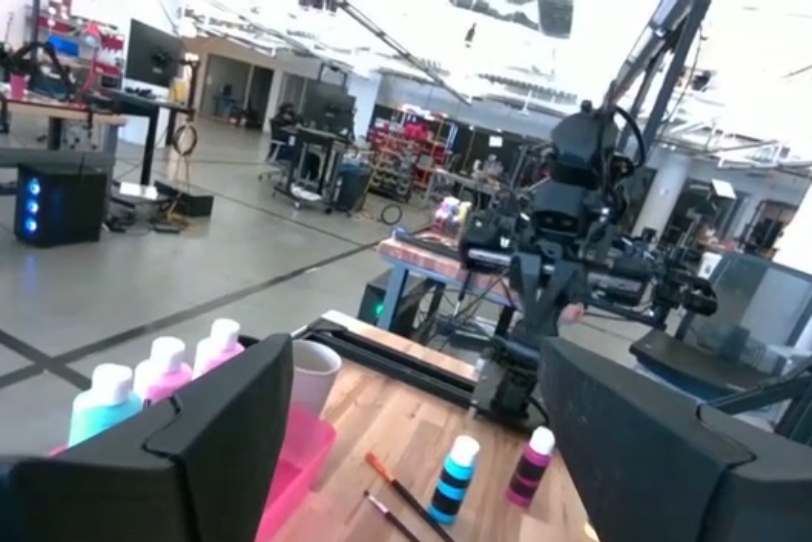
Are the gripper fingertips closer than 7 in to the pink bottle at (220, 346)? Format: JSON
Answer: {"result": false}
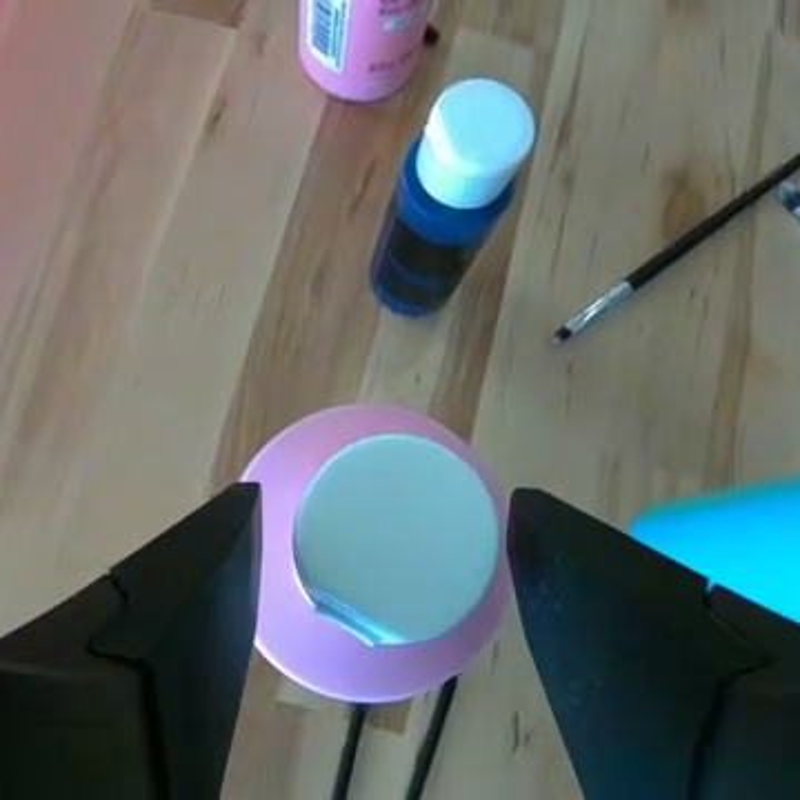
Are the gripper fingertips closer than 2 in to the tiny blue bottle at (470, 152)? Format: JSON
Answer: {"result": false}
